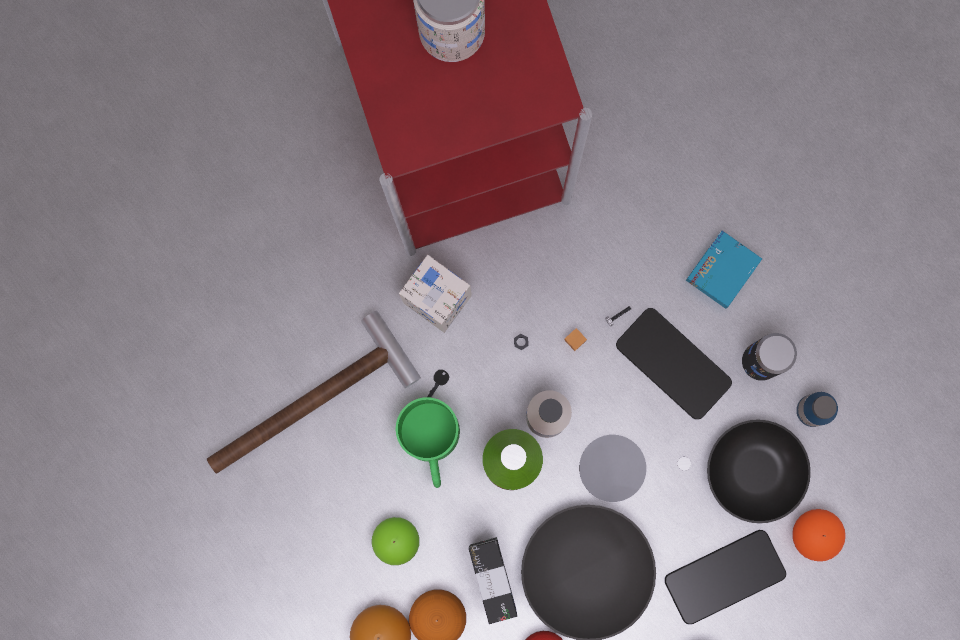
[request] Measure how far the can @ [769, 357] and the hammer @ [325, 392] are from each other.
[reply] Approx. 1.9ft.
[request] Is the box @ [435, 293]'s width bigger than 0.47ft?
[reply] Nope.
